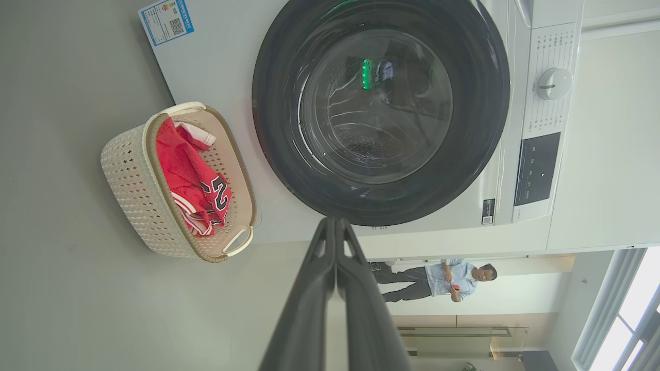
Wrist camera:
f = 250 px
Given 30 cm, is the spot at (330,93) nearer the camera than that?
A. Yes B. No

B

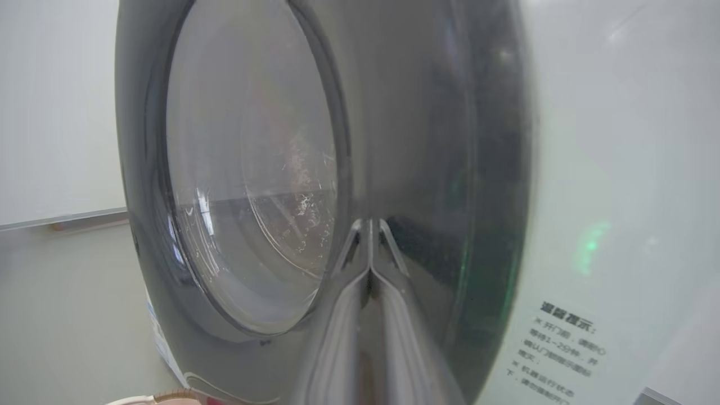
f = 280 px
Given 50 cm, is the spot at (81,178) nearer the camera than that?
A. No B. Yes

A

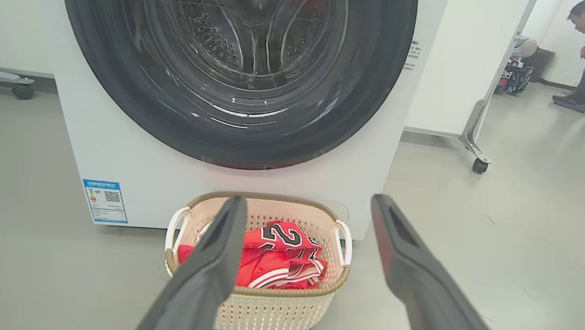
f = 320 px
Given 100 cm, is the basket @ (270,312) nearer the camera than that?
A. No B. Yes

B

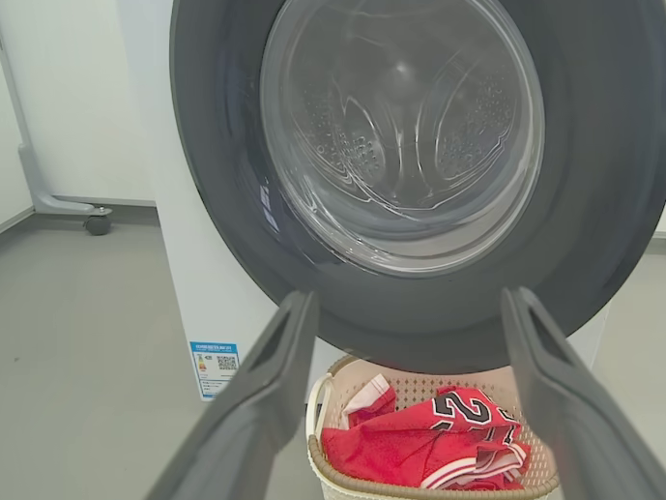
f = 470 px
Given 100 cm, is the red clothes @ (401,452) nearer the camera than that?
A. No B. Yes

B

